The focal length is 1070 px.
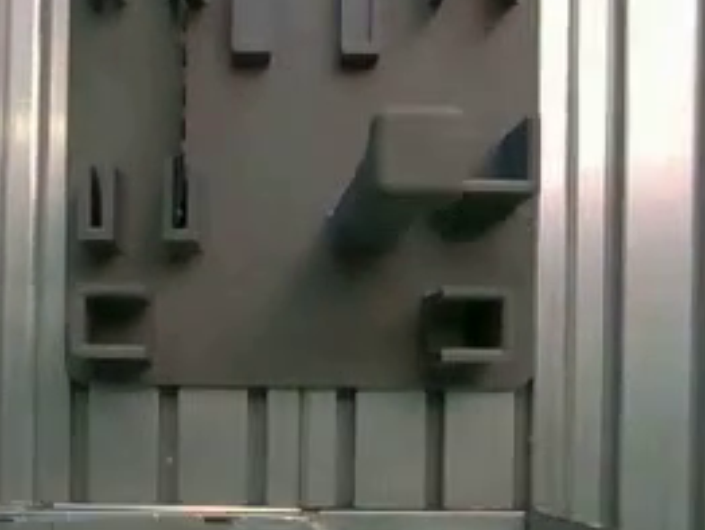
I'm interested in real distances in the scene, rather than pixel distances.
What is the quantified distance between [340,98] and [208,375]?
0.441ft

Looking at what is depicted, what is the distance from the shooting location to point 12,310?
1.515 feet

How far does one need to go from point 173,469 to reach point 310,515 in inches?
2.55

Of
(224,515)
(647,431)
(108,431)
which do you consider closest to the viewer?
(224,515)

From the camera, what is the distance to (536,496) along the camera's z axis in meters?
0.477

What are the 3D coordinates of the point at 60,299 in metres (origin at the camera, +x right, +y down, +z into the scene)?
(-0.130, 0.015, 0.465)

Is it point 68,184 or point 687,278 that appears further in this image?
point 687,278

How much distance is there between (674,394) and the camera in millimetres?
492

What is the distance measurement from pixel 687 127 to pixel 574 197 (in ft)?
0.197

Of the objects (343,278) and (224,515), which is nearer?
(224,515)

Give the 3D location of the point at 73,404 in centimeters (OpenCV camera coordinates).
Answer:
(-12.4, 6.2, 46.1)

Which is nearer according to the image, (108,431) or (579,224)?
(108,431)

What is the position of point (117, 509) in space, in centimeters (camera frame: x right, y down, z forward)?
(-9.9, 10.3, 43.3)

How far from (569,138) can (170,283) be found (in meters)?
0.190

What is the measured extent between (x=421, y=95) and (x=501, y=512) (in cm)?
18.7

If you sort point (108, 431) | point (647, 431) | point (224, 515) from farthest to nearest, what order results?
point (647, 431)
point (108, 431)
point (224, 515)

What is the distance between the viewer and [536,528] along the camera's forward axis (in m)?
0.445

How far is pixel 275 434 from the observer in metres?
0.468

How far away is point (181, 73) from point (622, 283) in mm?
217

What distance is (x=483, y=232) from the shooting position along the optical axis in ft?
1.602

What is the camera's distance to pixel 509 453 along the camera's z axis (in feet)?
1.572

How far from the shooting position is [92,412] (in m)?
0.458

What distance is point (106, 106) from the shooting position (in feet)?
1.552
